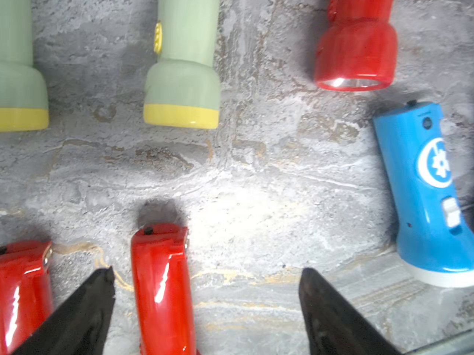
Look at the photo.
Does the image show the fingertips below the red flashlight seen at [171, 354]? no
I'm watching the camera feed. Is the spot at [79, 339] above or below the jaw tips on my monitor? below
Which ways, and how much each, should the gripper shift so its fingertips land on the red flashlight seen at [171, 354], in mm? 22mm left, 90mm down, 19mm forward
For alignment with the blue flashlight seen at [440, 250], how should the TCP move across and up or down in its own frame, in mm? 157mm right, 48mm down
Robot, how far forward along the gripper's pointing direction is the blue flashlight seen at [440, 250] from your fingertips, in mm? 56mm
